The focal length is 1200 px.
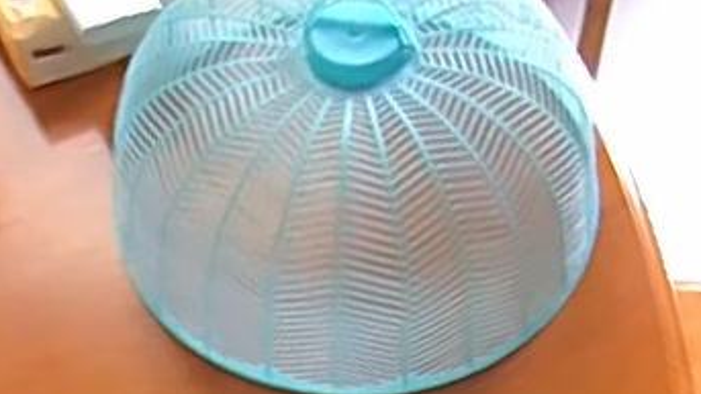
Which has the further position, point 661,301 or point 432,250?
point 661,301

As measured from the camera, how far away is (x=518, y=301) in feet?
1.768

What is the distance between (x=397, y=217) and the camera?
1.631ft

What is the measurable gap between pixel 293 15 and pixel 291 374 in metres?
0.162

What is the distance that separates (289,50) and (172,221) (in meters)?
0.092

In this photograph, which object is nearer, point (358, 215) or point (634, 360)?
point (358, 215)

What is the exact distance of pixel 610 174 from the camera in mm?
616

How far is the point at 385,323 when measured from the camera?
1.694 feet

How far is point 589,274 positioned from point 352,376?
13.0cm

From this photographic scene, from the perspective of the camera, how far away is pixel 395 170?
500 millimetres

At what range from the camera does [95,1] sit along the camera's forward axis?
24.53 inches

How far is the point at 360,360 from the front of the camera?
1.742ft

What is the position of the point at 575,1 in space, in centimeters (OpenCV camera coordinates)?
(23.0, -20.1, 123.5)

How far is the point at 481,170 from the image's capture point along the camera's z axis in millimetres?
504

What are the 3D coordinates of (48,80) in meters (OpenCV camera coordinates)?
(-0.160, -0.061, 0.645)

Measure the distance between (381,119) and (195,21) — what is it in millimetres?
115

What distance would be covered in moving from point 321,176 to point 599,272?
0.530 ft

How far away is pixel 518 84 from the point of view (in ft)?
1.750

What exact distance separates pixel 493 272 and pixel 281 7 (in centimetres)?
15.5

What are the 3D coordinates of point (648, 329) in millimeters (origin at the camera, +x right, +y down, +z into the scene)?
(142, 63, 565)
